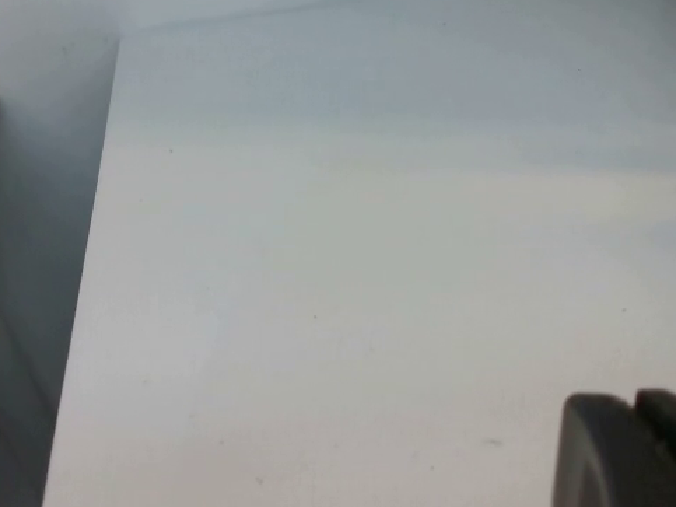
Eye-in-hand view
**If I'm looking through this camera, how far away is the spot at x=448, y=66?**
506 millimetres

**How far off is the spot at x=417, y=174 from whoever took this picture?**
431 millimetres

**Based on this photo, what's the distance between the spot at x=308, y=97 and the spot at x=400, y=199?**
113 millimetres

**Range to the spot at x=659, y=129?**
442 millimetres

